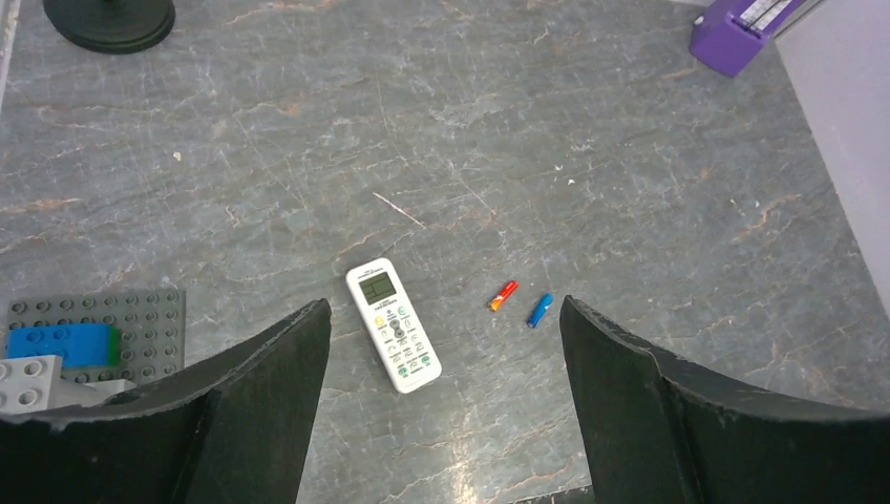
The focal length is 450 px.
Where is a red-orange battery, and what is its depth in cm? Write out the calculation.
Pixel: (511, 286)
Edges: (490, 309), (516, 281)
Apparent span = √((516 − 490)² + (309 − 281)²) = 38 px
Actual span ≈ 4.4 cm
Depth = focal length × actual span ÷ apparent span = 450 × 4.4 ÷ 38 = 52.1 cm
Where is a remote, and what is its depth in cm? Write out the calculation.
Pixel: (378, 293)
Edges: (365, 265), (422, 385)
Apparent span = √((422 − 365)² + (385 − 265)²) = 133 px
Actual span ≈ 13.0 cm
Depth = focal length × actual span ÷ apparent span = 450 × 13.0 ÷ 133 = 44.0 cm
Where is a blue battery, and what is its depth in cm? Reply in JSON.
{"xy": [545, 301], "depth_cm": 51.1}
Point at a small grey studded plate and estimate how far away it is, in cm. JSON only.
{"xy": [146, 312], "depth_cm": 39.7}
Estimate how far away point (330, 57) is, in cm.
54.2
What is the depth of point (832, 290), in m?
0.66
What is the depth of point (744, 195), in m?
0.67
